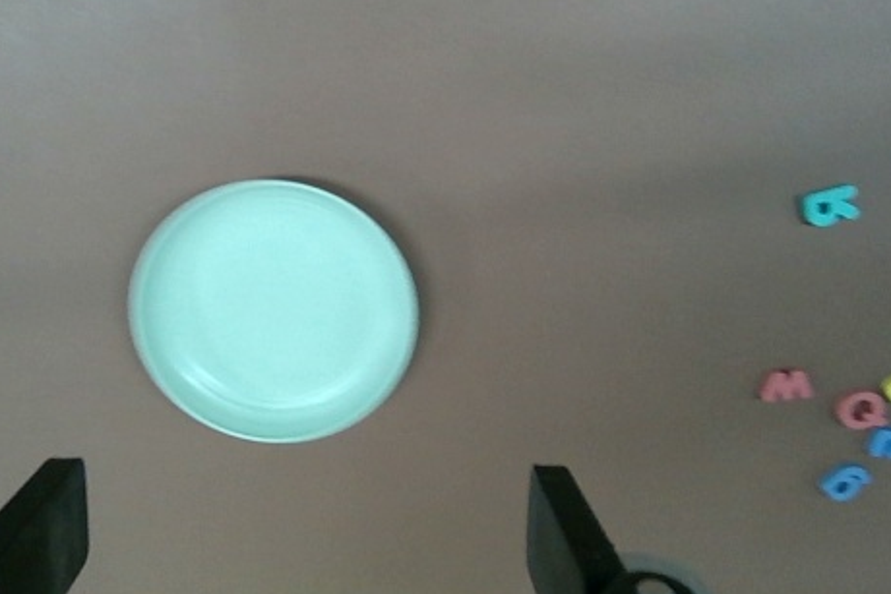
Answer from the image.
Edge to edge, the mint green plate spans 20.1 cm.
